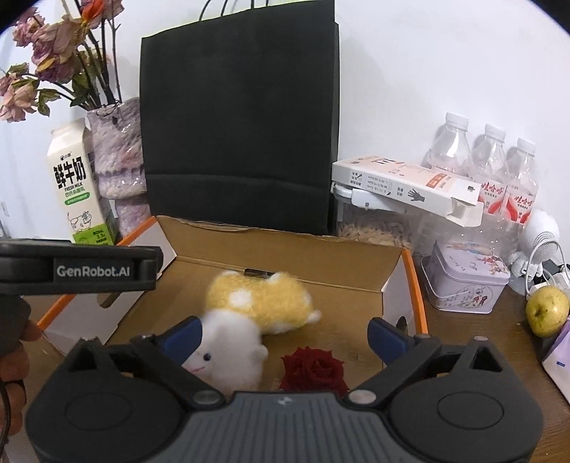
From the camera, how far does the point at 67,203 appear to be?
1.041ft

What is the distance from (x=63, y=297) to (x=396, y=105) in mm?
455

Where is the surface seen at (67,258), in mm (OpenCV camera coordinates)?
(-90, 1, 82)

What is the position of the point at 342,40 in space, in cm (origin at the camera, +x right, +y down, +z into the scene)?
(7.5, -28.6, 25.7)

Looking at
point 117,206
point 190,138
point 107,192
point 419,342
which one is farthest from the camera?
point 117,206

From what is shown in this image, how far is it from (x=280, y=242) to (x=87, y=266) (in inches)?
8.96

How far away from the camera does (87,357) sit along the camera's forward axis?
66mm

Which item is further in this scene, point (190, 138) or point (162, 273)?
point (162, 273)

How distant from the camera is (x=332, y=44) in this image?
6.95 inches

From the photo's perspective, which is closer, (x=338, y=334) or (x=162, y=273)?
(x=338, y=334)

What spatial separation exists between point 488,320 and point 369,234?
0.203 meters

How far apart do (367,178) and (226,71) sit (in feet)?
0.613

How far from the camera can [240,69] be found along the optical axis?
218 millimetres

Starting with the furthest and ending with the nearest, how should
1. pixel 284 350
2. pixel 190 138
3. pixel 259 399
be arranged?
pixel 190 138 > pixel 284 350 > pixel 259 399

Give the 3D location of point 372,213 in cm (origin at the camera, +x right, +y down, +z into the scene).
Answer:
(9.6, -4.8, 28.1)

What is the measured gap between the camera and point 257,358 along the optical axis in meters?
0.192

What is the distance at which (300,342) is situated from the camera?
0.840ft

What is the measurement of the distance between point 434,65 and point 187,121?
0.326 meters

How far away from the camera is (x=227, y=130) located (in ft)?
0.856

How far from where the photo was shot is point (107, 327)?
0.241 meters

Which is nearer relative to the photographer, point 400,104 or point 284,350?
point 284,350

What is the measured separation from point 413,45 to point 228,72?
24.2cm

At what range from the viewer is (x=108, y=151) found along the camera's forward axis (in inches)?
11.49
